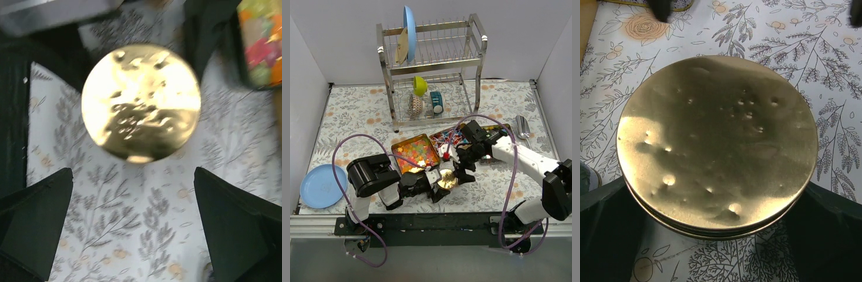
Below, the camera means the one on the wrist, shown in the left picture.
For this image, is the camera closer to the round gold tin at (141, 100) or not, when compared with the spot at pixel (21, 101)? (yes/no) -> Yes
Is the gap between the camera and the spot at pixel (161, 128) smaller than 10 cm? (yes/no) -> No
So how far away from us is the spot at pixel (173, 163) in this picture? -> Approx. 23.1 cm
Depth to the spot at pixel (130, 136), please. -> Approx. 16.0 cm
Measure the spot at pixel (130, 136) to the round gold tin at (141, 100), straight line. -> Approx. 2.6 cm
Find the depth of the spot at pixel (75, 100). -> Approx. 22.8 cm
